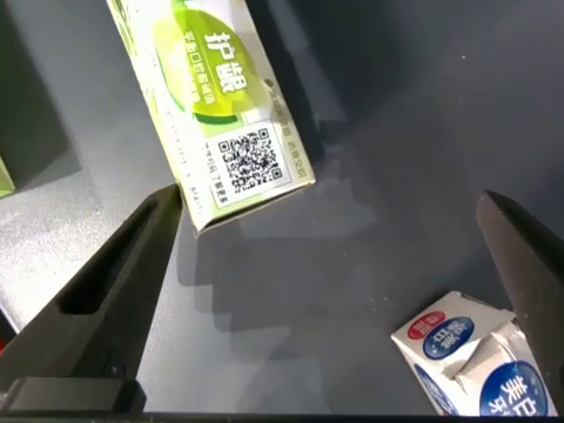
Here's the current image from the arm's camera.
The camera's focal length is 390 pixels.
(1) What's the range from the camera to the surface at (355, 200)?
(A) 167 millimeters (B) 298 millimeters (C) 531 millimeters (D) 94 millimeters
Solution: A
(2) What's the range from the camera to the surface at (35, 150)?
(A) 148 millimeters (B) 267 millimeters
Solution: A
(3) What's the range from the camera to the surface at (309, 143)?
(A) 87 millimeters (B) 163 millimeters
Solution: B
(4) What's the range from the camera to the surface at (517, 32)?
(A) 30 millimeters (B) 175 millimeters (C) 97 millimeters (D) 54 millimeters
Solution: B
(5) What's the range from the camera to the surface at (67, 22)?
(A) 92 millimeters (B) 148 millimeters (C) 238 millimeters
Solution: B
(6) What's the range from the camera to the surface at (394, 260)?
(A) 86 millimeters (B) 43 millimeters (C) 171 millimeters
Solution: C
